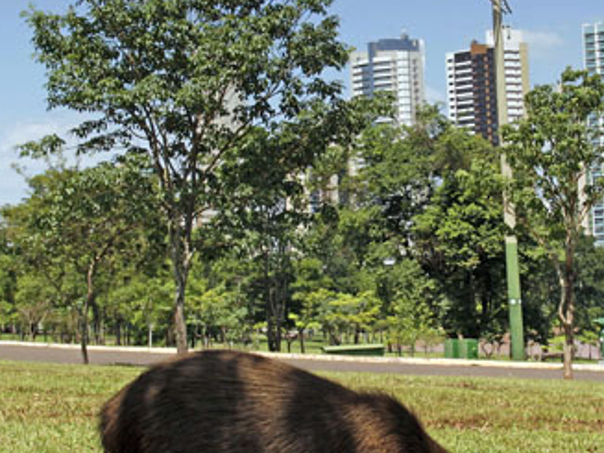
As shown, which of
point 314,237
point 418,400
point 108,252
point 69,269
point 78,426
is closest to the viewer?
point 78,426

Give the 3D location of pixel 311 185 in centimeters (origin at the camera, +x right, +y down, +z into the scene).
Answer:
(30, -126, 3393)

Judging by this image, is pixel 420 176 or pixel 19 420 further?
pixel 420 176

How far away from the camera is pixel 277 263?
1834 inches

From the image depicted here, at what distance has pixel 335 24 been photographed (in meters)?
23.6

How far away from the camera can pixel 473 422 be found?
12.9m

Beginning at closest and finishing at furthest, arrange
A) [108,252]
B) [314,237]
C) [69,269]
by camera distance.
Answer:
[108,252] < [69,269] < [314,237]

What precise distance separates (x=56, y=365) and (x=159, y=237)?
16.7 feet

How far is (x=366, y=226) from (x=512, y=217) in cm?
1775

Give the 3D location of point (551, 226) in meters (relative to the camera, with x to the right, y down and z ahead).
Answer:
(5.71, 0.00, 25.02)

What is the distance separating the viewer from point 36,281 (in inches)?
1771

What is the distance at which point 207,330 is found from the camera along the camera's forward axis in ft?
157

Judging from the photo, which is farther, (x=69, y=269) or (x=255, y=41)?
(x=69, y=269)

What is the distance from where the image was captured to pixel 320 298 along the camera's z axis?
44.0 meters

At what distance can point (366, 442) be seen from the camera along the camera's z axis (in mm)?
4170

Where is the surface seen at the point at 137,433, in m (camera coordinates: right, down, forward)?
(-0.60, 0.76, 4.19)

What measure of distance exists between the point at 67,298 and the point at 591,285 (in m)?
35.4

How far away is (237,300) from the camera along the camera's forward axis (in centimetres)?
4504

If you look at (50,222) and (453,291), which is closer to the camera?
(50,222)

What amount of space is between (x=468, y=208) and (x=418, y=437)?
123 ft

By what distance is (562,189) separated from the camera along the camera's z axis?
2462 centimetres

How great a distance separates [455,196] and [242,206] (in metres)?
19.9

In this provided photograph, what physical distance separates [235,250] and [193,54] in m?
6.48
